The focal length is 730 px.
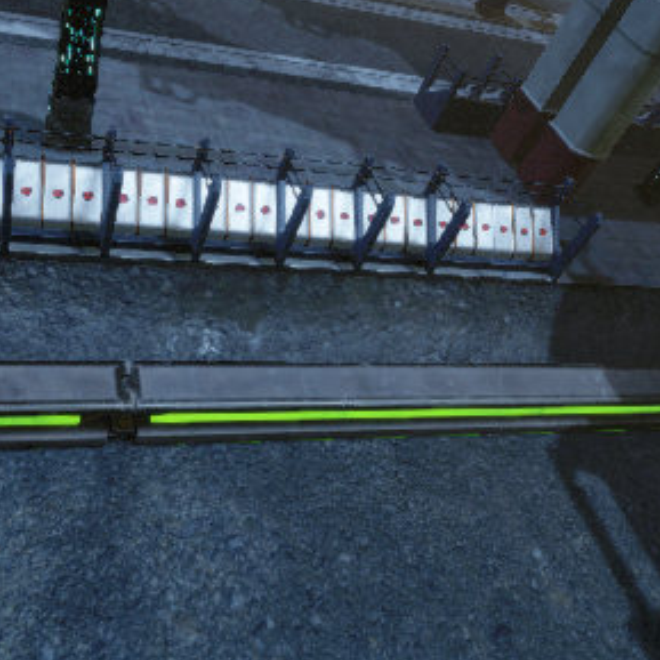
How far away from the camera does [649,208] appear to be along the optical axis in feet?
49.6

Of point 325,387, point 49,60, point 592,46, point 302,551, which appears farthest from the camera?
point 592,46

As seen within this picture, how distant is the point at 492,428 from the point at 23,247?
6.83m

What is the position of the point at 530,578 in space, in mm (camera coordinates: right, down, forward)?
(2393, 3053, 9516)

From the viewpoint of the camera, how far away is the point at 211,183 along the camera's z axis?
28.7 ft

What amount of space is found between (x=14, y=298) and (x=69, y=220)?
1182mm

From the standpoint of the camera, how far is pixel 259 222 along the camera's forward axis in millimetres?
9853

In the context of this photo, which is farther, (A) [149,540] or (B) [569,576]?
(B) [569,576]

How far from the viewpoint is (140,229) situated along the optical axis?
913cm

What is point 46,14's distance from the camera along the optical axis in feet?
40.6

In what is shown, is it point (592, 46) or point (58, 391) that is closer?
point (58, 391)

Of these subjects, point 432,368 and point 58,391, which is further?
point 432,368

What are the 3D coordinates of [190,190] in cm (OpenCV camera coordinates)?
(-188, -185, 944)

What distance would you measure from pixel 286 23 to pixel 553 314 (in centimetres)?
825

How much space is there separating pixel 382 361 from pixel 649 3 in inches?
263

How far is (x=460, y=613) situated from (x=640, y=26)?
893 cm

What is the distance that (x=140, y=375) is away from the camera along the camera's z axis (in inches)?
330

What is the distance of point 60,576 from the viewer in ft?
23.8

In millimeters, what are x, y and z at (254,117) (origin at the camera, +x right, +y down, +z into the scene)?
(-1353, -3666, 12426)

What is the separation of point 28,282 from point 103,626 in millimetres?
4149

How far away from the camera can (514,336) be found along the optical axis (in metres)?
12.1

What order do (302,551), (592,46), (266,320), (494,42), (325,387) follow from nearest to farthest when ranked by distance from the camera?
(302,551), (325,387), (266,320), (592,46), (494,42)

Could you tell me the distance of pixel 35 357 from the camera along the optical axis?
8650 mm
